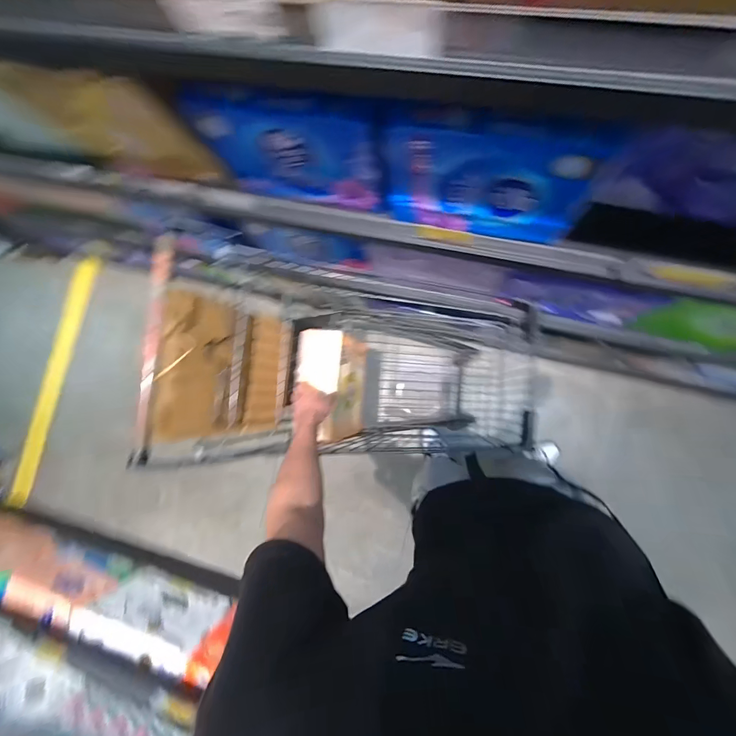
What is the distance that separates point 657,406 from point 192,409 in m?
1.50

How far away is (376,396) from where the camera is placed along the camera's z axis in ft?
4.08

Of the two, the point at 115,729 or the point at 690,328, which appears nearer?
the point at 690,328

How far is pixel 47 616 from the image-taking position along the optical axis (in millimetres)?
1108

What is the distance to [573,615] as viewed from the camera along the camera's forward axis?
1.009 ft

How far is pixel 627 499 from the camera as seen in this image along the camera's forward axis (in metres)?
1.34

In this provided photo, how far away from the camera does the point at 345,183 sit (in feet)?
1.80

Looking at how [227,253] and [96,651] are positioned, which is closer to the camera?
[227,253]

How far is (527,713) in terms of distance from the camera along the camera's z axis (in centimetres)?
29.6

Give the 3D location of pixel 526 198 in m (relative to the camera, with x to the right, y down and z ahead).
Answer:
(0.216, -0.230, 0.463)

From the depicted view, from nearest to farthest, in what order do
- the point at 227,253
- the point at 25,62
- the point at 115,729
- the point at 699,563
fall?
the point at 25,62, the point at 227,253, the point at 115,729, the point at 699,563

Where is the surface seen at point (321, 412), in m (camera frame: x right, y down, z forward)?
(-0.091, 0.085, 0.657)

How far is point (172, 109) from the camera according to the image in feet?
1.57

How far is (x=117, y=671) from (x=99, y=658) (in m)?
0.07

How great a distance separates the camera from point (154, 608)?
116.8 centimetres

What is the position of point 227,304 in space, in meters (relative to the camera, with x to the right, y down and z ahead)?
(-0.267, -0.120, 0.647)

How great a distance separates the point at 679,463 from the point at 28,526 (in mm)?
2737

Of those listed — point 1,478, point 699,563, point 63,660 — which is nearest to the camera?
point 63,660

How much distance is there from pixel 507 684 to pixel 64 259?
92.93 inches

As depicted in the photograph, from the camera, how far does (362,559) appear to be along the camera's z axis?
51.73 inches

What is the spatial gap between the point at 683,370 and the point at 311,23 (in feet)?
4.24

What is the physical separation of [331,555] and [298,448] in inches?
38.77

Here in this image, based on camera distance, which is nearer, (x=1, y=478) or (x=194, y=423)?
(x=194, y=423)
